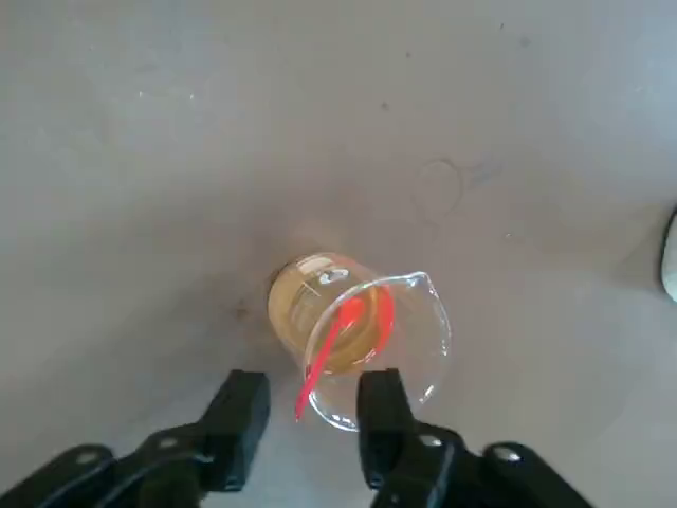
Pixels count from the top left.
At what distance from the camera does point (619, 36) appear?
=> 0.331 metres
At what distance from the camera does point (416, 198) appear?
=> 0.292 metres
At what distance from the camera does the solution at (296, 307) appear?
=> 0.219 metres
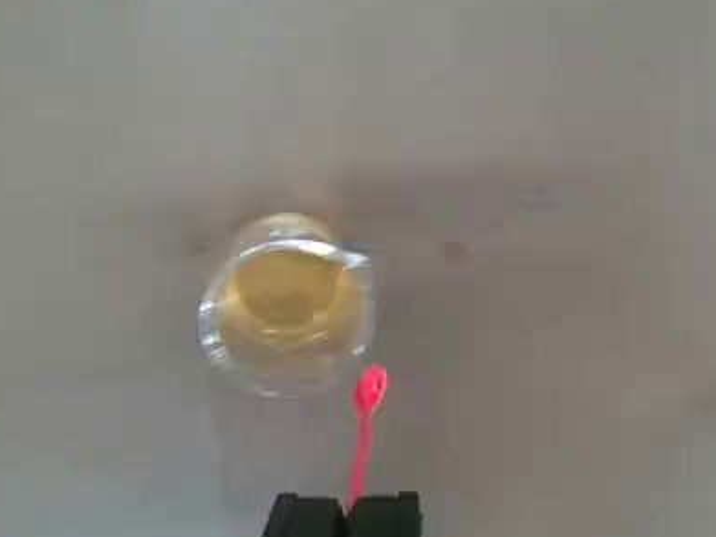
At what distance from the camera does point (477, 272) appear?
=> 0.434 metres
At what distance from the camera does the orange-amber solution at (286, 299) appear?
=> 0.409 metres
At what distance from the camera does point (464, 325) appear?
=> 0.443 metres
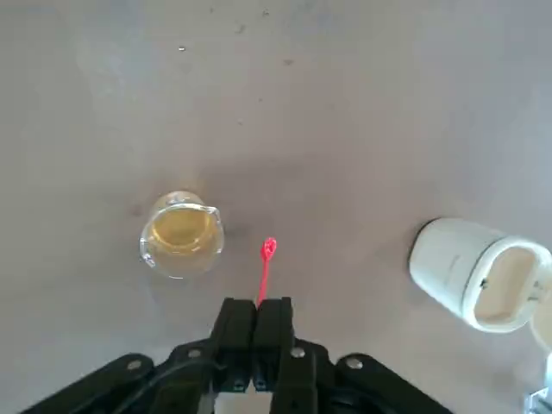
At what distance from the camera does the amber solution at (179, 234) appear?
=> 0.400 metres
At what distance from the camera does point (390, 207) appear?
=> 0.503 metres
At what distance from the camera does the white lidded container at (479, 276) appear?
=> 0.416 metres
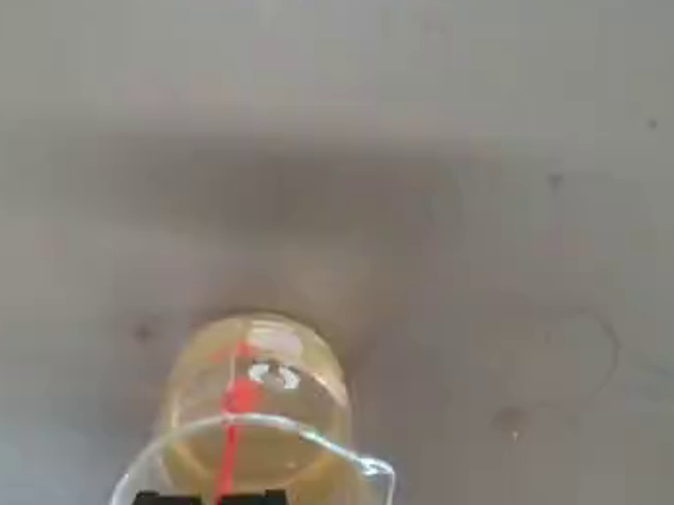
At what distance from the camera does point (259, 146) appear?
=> 0.271 metres
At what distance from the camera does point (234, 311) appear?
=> 0.286 metres
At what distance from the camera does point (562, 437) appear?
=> 0.309 metres
